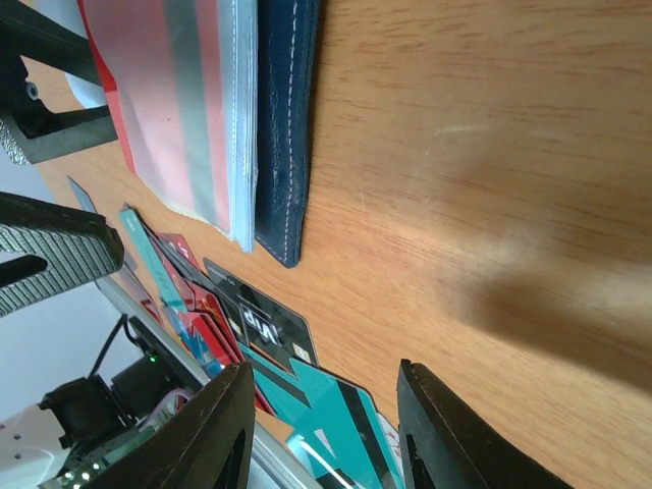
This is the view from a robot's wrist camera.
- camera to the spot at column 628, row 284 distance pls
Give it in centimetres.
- It's roughly 6.7 centimetres from the lens.
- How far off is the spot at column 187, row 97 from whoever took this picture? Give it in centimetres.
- Depth: 11.3 centimetres.
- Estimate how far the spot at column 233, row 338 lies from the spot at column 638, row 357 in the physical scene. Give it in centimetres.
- It's about 21.7 centimetres.
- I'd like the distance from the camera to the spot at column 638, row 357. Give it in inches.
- Approximately 2.8 inches.
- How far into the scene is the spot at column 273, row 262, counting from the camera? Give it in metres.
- Approximately 0.159 metres.
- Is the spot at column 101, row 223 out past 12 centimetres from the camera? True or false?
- False
